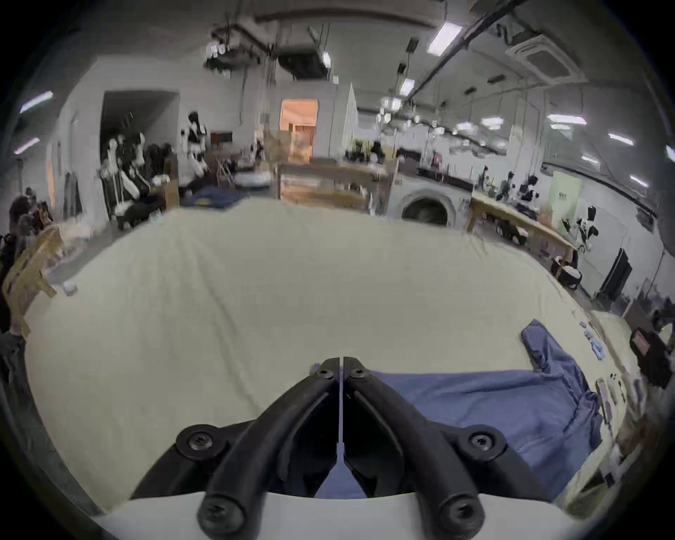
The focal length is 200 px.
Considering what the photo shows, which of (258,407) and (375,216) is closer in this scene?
(258,407)

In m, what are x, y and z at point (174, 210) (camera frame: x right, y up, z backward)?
(-0.698, 0.257, -0.644)

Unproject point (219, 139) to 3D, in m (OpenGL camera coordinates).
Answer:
(-2.861, 3.179, -3.618)

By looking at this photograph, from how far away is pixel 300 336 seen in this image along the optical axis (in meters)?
0.287

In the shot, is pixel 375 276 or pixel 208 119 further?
pixel 208 119

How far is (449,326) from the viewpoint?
34.2 cm

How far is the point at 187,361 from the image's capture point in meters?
0.209

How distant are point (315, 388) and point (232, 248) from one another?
18.54 inches

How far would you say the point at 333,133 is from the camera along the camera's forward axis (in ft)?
16.413

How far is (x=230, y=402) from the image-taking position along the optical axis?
183 mm

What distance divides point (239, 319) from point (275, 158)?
4.256 ft

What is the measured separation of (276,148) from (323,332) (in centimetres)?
134.8

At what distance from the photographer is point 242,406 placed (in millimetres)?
183

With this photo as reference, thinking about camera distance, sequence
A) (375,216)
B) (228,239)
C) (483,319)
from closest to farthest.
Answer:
(483,319), (228,239), (375,216)

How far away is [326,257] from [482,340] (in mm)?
398

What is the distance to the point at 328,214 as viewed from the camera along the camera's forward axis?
79.0 cm

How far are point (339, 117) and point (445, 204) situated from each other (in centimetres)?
536.5

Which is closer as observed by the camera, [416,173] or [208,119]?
[416,173]

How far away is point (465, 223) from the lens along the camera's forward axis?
4.268 feet

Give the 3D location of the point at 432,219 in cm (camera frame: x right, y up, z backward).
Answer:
(69.5, 37.3, -133.0)

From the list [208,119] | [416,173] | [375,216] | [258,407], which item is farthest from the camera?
[208,119]

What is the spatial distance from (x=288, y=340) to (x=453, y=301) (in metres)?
0.365

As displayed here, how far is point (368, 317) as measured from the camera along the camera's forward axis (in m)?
0.342
